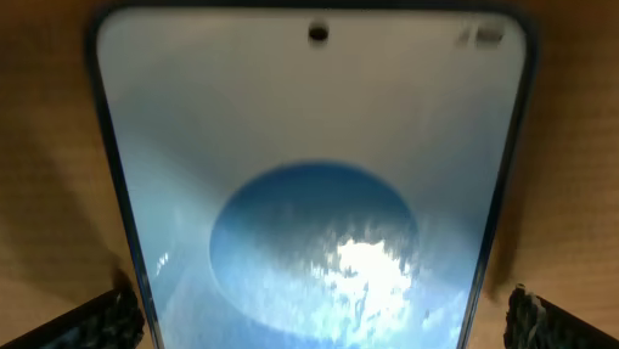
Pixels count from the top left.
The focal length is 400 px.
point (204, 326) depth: 9.6cm.
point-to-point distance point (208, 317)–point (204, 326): 0.3cm.
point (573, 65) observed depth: 7.6cm.
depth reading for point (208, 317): 9.5cm.
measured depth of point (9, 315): 9.7cm.
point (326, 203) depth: 8.2cm.
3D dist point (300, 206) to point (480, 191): 3.9cm.
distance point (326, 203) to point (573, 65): 5.6cm.
